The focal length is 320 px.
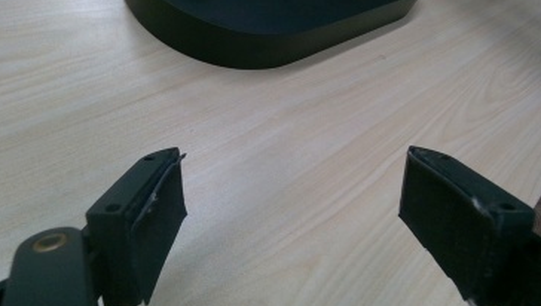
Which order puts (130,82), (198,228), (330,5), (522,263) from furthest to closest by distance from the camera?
1. (330,5)
2. (130,82)
3. (198,228)
4. (522,263)

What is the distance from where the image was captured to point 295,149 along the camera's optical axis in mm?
188

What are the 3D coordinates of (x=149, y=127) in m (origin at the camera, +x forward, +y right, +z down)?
(0.166, -0.063, -0.014)

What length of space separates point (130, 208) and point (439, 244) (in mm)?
75

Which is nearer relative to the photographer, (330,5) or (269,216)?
(269,216)

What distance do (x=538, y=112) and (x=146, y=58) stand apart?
0.333 metres

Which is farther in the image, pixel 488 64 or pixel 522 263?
pixel 488 64

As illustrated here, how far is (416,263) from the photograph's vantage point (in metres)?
0.174

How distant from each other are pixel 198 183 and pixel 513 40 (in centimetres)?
38.8

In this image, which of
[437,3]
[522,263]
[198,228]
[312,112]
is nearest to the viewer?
[522,263]

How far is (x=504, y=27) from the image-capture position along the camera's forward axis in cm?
36.9

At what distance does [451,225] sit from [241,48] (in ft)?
0.496

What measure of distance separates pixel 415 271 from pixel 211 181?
0.116 m

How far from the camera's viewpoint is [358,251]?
167 millimetres

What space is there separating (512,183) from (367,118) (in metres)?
0.114

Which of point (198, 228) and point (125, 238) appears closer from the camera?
point (125, 238)

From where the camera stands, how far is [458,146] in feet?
0.767

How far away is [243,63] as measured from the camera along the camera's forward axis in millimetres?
202

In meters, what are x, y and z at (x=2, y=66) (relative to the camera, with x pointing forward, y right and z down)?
(0.157, -0.135, -0.044)

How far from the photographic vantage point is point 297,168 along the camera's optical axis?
182 millimetres

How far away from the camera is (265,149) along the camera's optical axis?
0.182 m

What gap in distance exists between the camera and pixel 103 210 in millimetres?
66

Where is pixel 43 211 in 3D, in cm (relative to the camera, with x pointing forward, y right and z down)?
(13.1, -9.4, 2.4)
